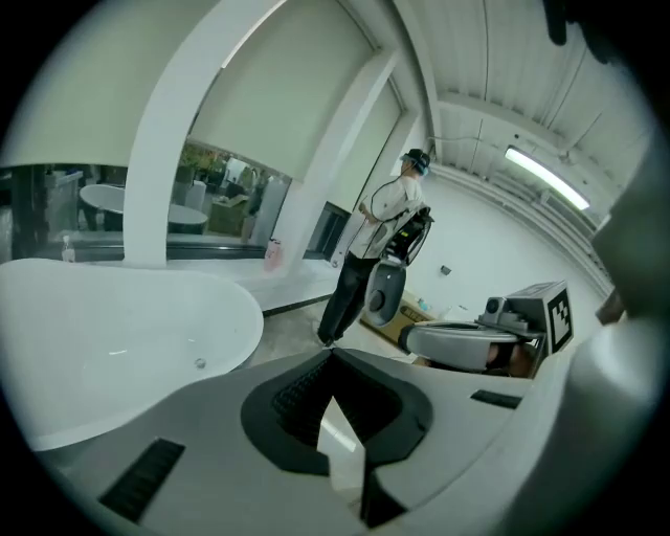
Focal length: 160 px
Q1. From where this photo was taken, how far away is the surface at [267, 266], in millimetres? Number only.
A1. 1130

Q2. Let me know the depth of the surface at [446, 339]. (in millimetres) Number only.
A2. 106

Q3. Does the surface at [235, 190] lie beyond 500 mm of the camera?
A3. yes

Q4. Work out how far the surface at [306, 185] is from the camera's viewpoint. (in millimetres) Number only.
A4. 1064

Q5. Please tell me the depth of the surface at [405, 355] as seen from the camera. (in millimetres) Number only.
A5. 1625

